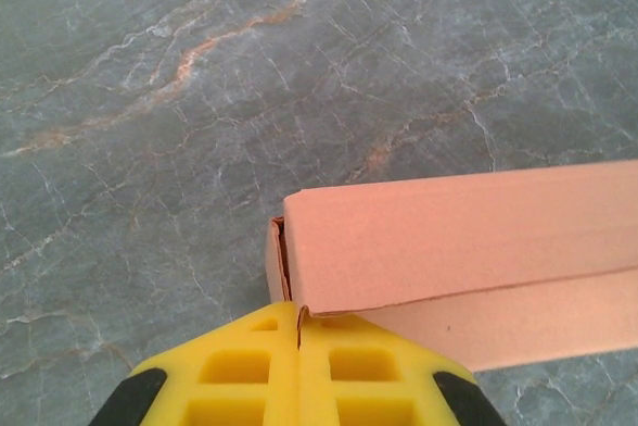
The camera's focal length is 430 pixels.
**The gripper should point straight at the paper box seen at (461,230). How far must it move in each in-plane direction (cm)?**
Right 3.7 centimeters, up 1.6 centimeters.

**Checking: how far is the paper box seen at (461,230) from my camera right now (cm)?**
9.7 centimeters.

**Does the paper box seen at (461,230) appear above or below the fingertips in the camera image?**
Above.

